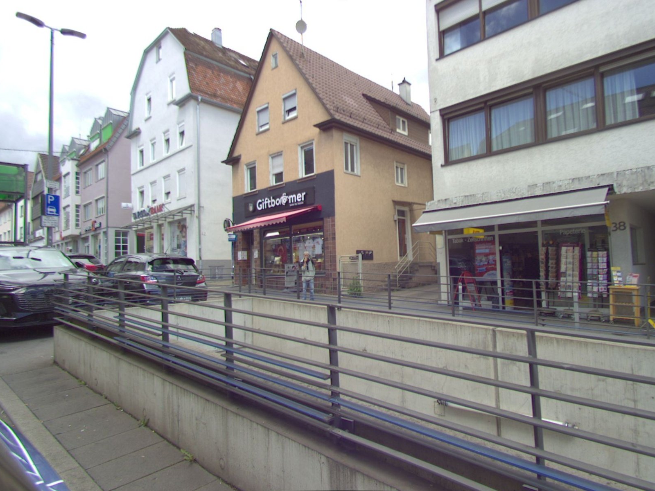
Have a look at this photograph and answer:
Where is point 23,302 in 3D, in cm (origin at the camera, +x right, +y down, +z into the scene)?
(-501, 91, 698)

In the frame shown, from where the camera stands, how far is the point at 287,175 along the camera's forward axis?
1816 cm

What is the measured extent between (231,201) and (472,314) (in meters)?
18.3

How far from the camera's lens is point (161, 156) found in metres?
27.1

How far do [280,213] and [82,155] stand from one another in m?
32.7

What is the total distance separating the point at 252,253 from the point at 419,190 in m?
9.08

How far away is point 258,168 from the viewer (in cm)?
1968

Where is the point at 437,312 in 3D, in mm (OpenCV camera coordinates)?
(3060, 1807, 11179)

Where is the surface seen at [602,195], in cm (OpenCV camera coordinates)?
(589, -104, 847)

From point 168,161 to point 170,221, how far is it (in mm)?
3797

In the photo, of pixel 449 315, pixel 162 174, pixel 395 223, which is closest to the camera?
pixel 449 315

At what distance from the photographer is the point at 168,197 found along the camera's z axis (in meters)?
27.0

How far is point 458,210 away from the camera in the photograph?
11099 mm

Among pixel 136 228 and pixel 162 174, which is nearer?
pixel 162 174

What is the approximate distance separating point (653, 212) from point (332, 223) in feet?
35.2

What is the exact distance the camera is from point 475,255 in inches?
481

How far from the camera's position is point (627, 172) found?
8.60 metres

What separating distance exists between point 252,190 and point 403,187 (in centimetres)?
800

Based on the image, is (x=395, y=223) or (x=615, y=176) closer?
(x=615, y=176)

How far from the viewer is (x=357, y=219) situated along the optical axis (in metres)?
17.0

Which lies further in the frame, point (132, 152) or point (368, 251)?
point (132, 152)

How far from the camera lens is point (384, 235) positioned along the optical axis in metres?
18.2

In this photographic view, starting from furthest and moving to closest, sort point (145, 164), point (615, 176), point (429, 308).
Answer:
point (145, 164) > point (429, 308) > point (615, 176)
